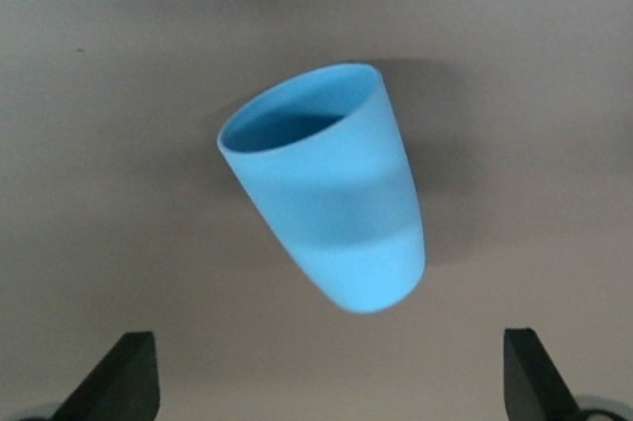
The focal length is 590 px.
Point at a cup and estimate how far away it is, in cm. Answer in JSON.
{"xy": [314, 148], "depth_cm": 23.2}
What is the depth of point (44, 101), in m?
0.30
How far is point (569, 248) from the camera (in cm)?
31.6
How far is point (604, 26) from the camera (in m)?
0.27
